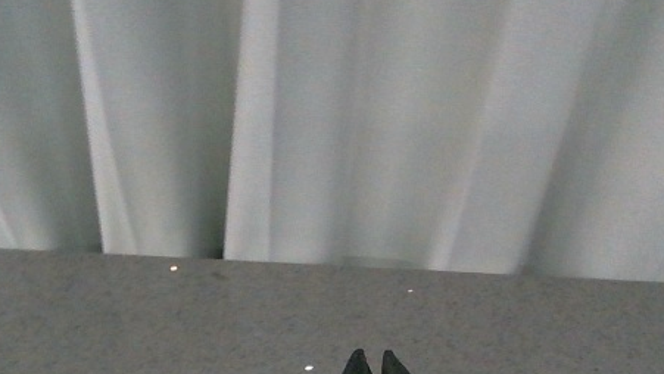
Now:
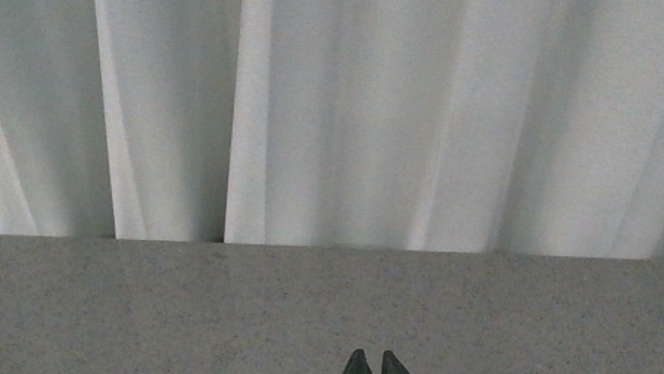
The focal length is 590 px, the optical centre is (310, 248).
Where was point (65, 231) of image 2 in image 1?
[47, 244]
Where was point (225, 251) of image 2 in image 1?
[225, 269]
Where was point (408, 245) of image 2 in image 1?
[430, 264]
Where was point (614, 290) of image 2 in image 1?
[663, 323]
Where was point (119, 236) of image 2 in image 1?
[107, 251]
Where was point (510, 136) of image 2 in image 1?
[551, 148]
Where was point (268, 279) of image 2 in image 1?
[272, 304]
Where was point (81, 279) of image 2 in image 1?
[63, 302]
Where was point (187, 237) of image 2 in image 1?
[183, 253]
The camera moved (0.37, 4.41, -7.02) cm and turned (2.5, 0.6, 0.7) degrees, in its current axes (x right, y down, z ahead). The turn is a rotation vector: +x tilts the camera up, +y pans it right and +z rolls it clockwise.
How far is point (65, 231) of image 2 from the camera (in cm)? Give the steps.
Same point in image 1: (47, 244)
Lens distortion: small
With the camera's turn undone = (47, 244) rotated by (-2.5, -0.6, -0.7) degrees = (39, 273)
Parallax in y = 273 - 231 = 42 px
Pixels from centre = 273 - 248 = 25 px
Depth = (focal length * move down - pixels from centre * move ahead) / parallax = (590 * 4.41 - 25 * (-7.02)) / 42 = (2601.9 - (-175.5)) / 42 = 2777.4 / 42 = 66.1 cm
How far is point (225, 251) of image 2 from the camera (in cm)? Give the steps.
Same point in image 1: (225, 269)
Lens distortion: small
With the camera's turn undone = (225, 269) rotated by (-2.5, -0.6, -0.7) degrees = (219, 296)
Parallax in y = 296 - 251 = 45 px
Pixels from centre = 296 - 248 = 48 px
Depth = (focal length * move down - pixels from centre * move ahead) / parallax = (590 * 4.41 - 48 * (-7.02)) / 45 = (2601.9 - (-336.96)) / 45 = 2938.86 / 45 = 65.3 cm
